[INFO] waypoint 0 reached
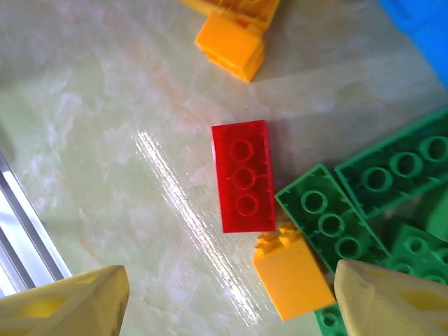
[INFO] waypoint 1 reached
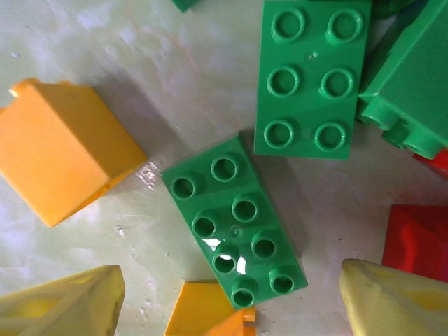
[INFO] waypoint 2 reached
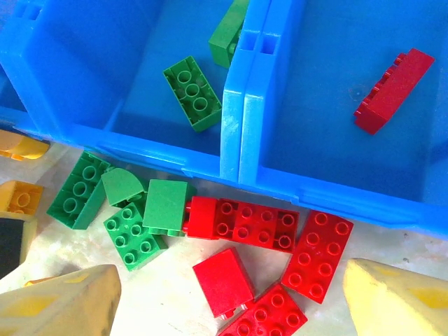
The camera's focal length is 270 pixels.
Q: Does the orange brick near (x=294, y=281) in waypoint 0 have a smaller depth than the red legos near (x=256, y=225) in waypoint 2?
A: Yes.
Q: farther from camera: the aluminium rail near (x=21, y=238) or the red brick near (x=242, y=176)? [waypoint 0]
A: aluminium rail
